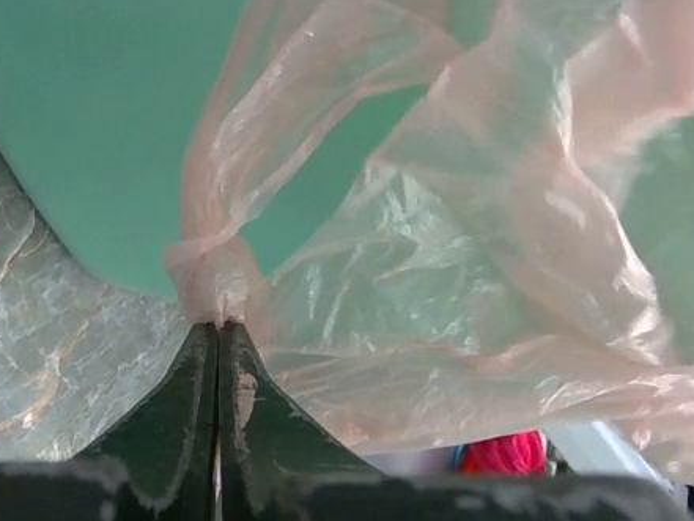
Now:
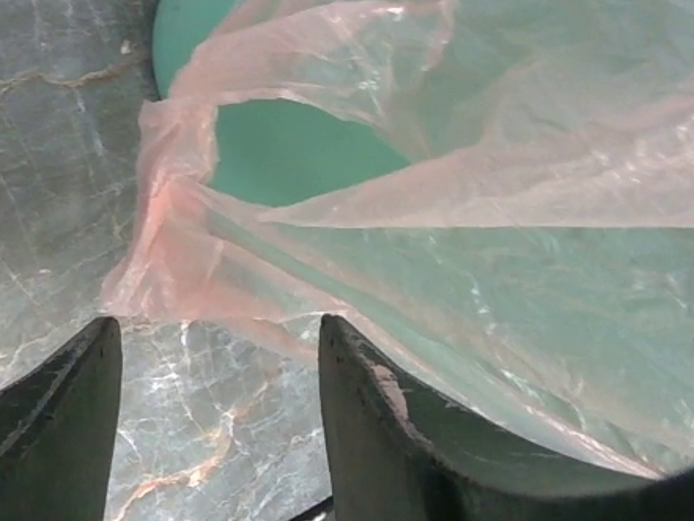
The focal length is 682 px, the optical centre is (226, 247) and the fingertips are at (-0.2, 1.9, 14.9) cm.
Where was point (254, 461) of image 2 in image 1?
[84, 393]
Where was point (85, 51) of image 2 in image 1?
out of view
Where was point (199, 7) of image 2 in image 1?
out of view
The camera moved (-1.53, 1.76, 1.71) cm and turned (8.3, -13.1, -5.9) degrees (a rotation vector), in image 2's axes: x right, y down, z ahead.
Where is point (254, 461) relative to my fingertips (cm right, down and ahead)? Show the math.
Same point in image 1: (84, 393)
Lens distortion: small
Without the rotation = (84, 393) rotated by (-8.3, 13.1, 5.9) degrees = (220, 488)
Disparity in x = 220 - 254 = -34 px
Pixels from centre = 220 - 226 = -6 px
Depth = (focal length * move right - pixels from centre * move ahead) / disparity = (682 * (-1.53) - (-6) * 1.71) / (-34) = (-1043.46 - (-10.26)) / (-34) = -1033.2 / (-34) = 30.4 cm
Right of the camera = (x - centre x) * depth / focal length = (254 - 226) * 30.4 / 682 = 1.2 cm
Down from the camera = (y - centre y) * depth / focal length = (461 - 247) * 30.4 / 682 = 9.5 cm
Offset = (right, down, depth) - fingertips = (1.2, 9.5, 30.4) - (-0.2, 1.9, 14.9) = (1.4, 7.6, 15.5) cm
Between the fingers? no
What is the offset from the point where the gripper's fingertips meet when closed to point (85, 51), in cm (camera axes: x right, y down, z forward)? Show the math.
Same point in image 1: out of view, so can't triangulate
Estimated depth ~ 22.6 cm
Right of the camera = (x - centre x) * depth / focal length = (85 - 226) * 22.6 / 682 = -4.7 cm
Down from the camera = (y - centre y) * depth / focal length = (51 - 247) * 22.6 / 682 = -6.5 cm
Offset = (right, down, depth) - fingertips = (-4.7, -6.5, 22.6) - (-0.2, 1.9, 14.9) = (-4.5, -8.4, 7.7) cm
Between the fingers? no
